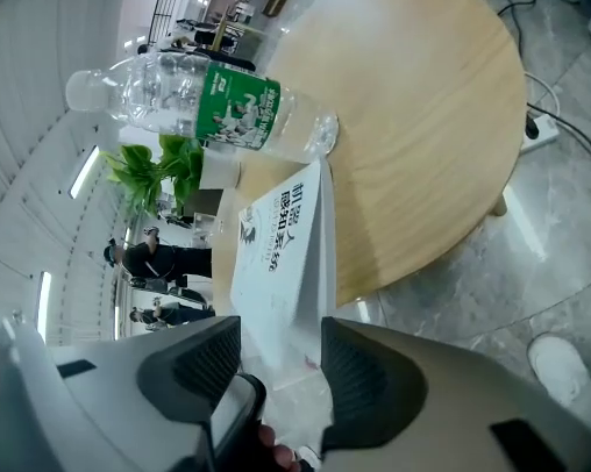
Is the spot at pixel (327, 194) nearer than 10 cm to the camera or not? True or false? false
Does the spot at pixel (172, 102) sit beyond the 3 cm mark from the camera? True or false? true
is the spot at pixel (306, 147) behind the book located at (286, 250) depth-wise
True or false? false
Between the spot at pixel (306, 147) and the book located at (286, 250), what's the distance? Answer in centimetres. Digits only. 10.4
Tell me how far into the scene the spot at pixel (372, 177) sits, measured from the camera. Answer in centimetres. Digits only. 12.2
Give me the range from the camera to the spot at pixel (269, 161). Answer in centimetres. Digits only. 27.4
